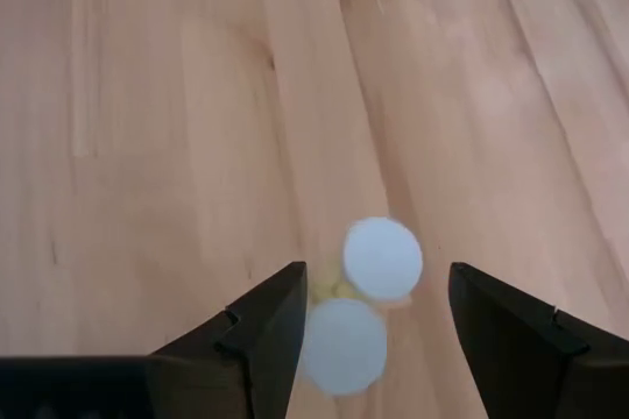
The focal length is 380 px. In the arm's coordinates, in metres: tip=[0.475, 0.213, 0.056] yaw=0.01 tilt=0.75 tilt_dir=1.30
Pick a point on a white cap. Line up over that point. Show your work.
White cap: at (381, 244)
Where the gripper would land: (375, 279)
Error right in the picture ≈ 0.002 m
Error up in the picture ≈ 0.011 m
Picture right, in the arm's axes = (cos(yaw), sin(yaw)) = (cos(0.01), sin(0.01)) = (1.000, 0.010)
Picture up, in the arm's axes = (-sin(yaw), cos(yaw)) = (-0.010, 1.000)
Move = error right × picture right + error up × picture up = 0.002 × (1.000, 0.010) + 0.011 × (-0.010, 1.000) = (0.002, 0.011) m
Goal = tip + move = (0.475, 0.213) + (0.002, 0.011) = (0.477, 0.224) m
Distance to move = √(0.002² + 0.011²) = 0.011 m
Lined up already (within 0.02 m)? 0.011 < 0.02, so yes
